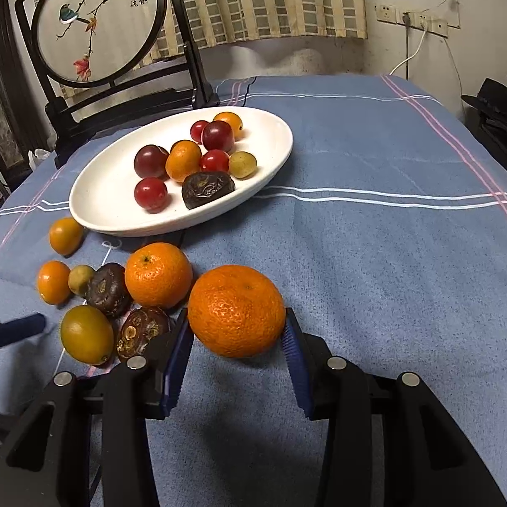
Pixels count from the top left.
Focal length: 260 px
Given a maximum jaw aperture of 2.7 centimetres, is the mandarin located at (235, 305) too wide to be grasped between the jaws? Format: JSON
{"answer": true}
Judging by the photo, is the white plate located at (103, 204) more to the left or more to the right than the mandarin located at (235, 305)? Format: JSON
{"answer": "left"}
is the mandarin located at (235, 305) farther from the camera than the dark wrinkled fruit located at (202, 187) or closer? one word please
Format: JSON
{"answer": "closer"}
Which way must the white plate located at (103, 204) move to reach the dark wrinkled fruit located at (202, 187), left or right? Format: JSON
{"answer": "right"}
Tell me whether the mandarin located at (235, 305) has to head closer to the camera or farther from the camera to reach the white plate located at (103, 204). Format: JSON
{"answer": "farther"}
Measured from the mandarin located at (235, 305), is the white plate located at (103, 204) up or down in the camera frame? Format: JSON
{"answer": "up"}
